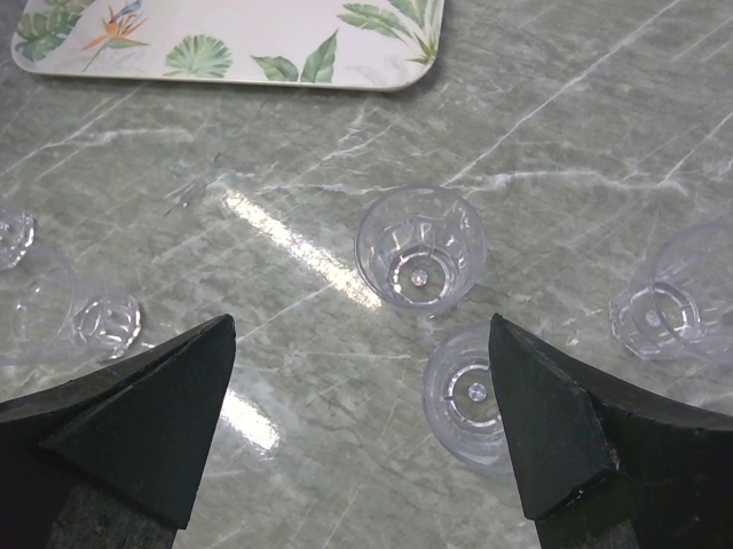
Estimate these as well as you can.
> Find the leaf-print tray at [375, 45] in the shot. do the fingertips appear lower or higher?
The fingertips are lower in the shot.
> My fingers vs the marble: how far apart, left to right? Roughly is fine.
Looks like 7 in right.
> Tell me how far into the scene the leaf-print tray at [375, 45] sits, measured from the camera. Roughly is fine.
17 in or so.
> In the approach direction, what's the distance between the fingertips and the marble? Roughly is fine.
That'd be 11 in.
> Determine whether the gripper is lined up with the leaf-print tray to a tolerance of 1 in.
No.
